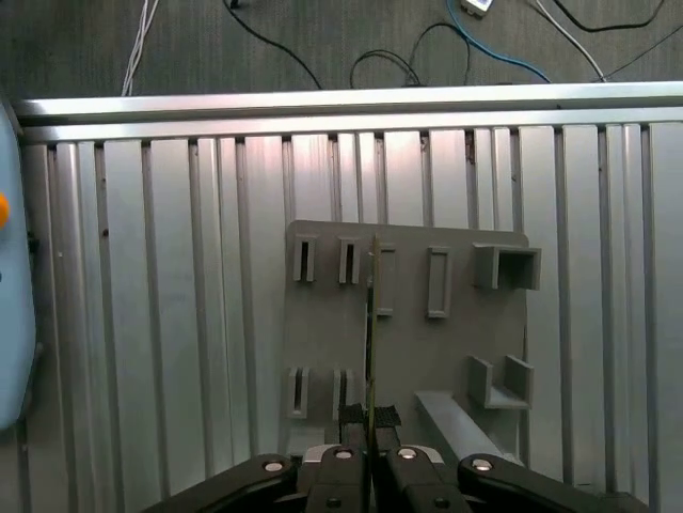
Query: Quick one: the spot at pixel (409,43) nearer the lens than the spot at pixel (506,120)?
Result: no
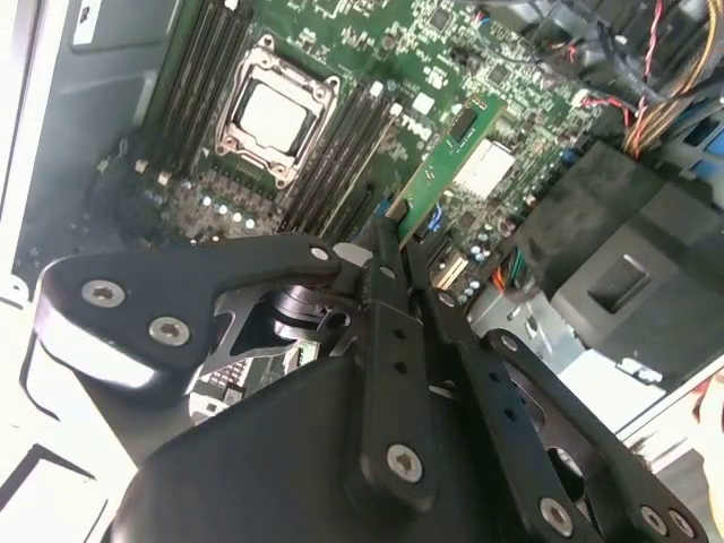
Query: Quick one: the spot at pixel (421,484) nearer the lens than the spot at pixel (457,279)?
Result: yes
